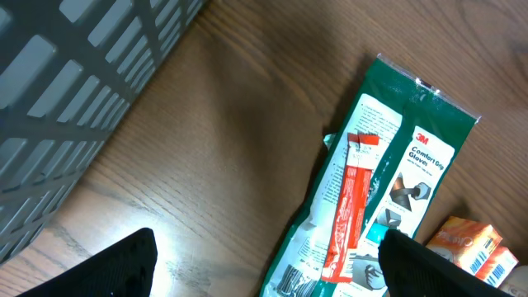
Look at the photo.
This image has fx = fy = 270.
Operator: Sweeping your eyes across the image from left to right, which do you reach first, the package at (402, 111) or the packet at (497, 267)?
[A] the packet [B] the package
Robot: [B]
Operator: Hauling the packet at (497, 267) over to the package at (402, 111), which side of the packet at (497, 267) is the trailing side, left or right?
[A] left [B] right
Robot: [B]
